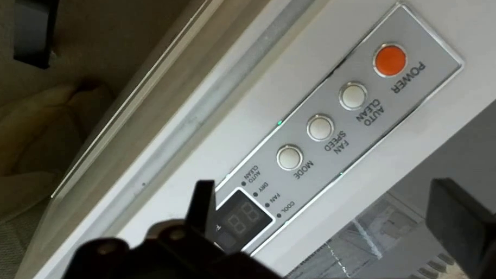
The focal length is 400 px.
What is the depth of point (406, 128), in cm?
22.1
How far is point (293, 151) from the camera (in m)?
0.23
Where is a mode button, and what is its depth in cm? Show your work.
Pixel: (290, 157)
Opposite edges: (276, 157), (303, 157)
Span in the image = 303 − 276 = 27 px
True span ≈ 1.6 cm
Distance = focal length × true span ÷ span in the image = 400 × 1.6 ÷ 27 = 23.7 cm
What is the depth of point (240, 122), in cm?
23.3
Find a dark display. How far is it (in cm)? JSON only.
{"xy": [239, 219], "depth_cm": 25.3}
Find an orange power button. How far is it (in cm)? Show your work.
Pixel: (390, 60)
Opposite edges: (373, 60), (406, 60)
Span in the image = 406 − 373 = 33 px
True span ≈ 1.7 cm
Distance = focal length × true span ÷ span in the image = 400 × 1.7 ÷ 33 = 20.6 cm
